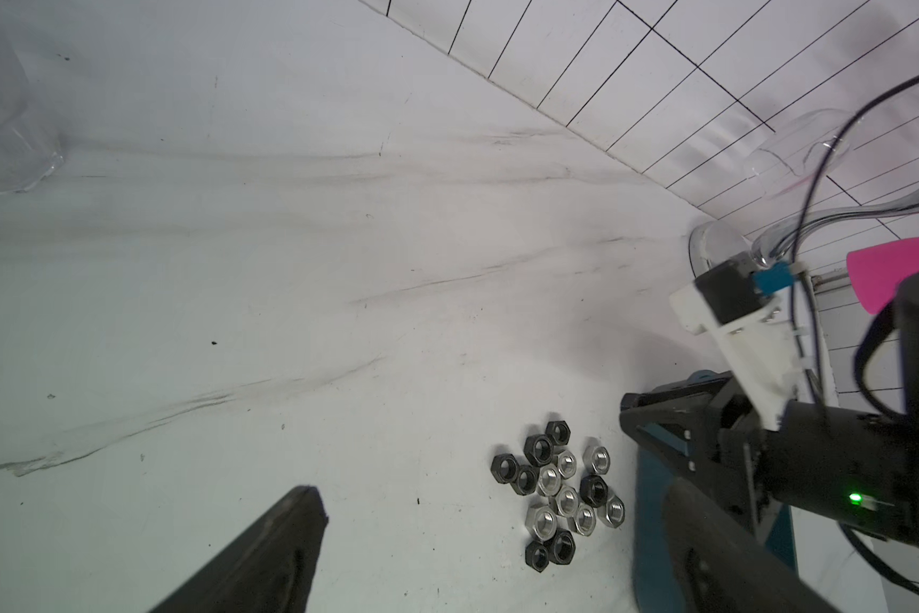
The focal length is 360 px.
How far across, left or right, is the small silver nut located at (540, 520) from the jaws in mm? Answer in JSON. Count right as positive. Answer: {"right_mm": 55}
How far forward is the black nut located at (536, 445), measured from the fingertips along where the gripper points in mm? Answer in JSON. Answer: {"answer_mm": 168}
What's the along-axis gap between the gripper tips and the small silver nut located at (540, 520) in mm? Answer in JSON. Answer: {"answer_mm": 134}
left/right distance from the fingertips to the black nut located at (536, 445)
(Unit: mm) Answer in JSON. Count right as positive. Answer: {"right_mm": 53}
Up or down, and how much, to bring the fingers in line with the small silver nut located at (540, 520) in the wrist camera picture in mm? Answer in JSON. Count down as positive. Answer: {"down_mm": 220}
